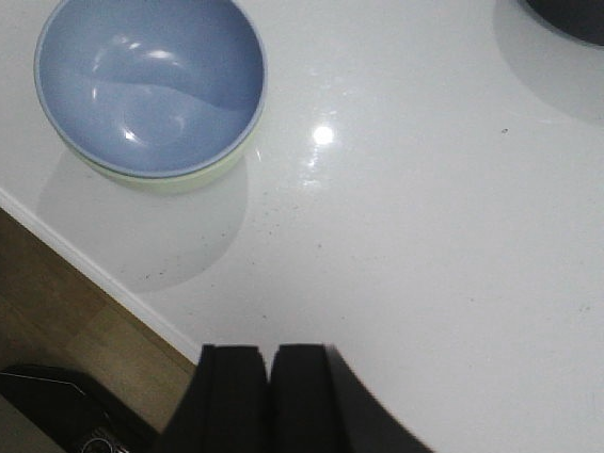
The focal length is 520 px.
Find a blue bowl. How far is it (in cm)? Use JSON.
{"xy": [149, 85], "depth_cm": 36.6}
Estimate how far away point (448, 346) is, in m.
0.33
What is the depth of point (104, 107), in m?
0.35
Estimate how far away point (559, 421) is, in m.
0.32
